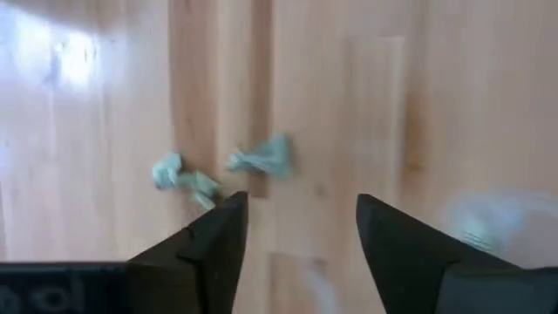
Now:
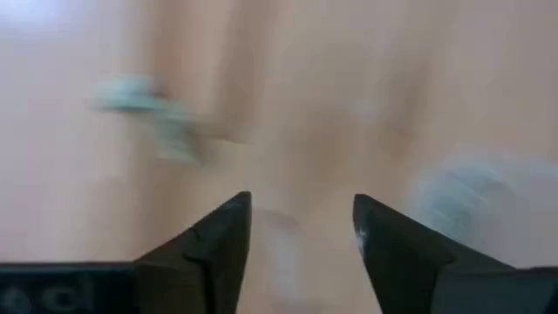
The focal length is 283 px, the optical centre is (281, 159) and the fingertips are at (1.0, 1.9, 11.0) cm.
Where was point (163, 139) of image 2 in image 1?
[197, 206]
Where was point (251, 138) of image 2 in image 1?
[274, 192]
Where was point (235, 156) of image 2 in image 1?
[262, 211]
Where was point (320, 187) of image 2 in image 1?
[346, 228]
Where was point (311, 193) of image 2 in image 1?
[339, 235]
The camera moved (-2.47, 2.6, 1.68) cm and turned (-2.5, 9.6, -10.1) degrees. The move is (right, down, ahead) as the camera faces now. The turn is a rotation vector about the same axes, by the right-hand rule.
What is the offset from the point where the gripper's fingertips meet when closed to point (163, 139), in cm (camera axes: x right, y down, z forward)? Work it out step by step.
In image 1: (197, 206)
Lens distortion: small
Corrected for the turn = (197, 206) rotated by (2.5, -9.6, 10.1) degrees = (136, 175)
Parallax in y = 175 - 139 = 36 px
Pixels from centre = 175 - 159 = 16 px
Depth = (focal length × move down - pixels from centre × move ahead) / parallax = (283 × 2.6 - 16 × 1.68) / 36 = (735.8 - 26.88) / 36 = 708.92 / 36 = 19.7 cm
Right of the camera = (x - centre x) × depth / focal length = (163 - 281) × 19.7 / 283 = -8.2 cm
Down from the camera = (y - centre y) × depth / focal length = (139 - 159) × 19.7 / 283 = -1.4 cm
From the fingertips = (right, down, depth) - fingertips = (-8.2, -1.4, 19.7) - (1.0, 1.9, 11.0) = (-9.2, -3.3, 8.7) cm
Between the fingers? no
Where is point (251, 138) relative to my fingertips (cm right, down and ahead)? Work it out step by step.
In image 1: (274, 192)
Lens distortion: small
Corrected for the turn = (274, 192) rotated by (2.5, -9.6, 10.1) degrees = (222, 174)
Parallax in y = 174 - 138 = 36 px
Pixels from centre = 174 - 159 = 15 px
Depth = (focal length × move down - pixels from centre × move ahead) / parallax = (283 × 2.6 - 15 × 1.68) / 36 = (735.8 - 25.2) / 36 = 710.6 / 36 = 19.7 cm
Right of the camera = (x - centre x) × depth / focal length = (251 - 281) × 19.7 / 283 = -2.1 cm
Down from the camera = (y - centre y) × depth / focal length = (138 - 159) × 19.7 / 283 = -1.5 cm
From the fingertips = (right, down, depth) - fingertips = (-2.1, -1.5, 19.7) - (1.0, 1.9, 11.0) = (-3.1, -3.4, 8.7) cm
Between the fingers? no
